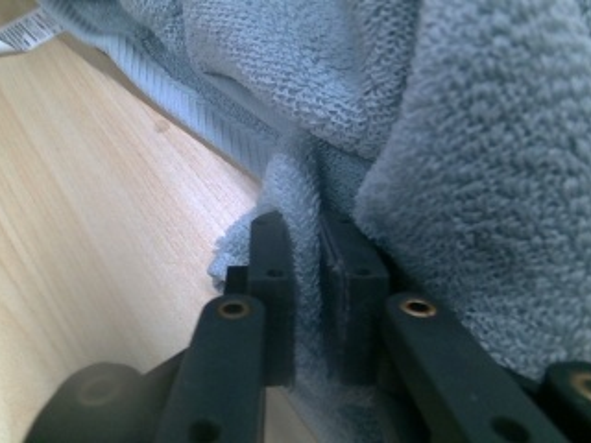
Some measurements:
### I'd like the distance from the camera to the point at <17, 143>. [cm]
about 15.5 cm

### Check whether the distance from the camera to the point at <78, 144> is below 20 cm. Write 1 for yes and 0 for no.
1

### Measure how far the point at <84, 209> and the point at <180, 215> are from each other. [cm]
about 3.6 cm

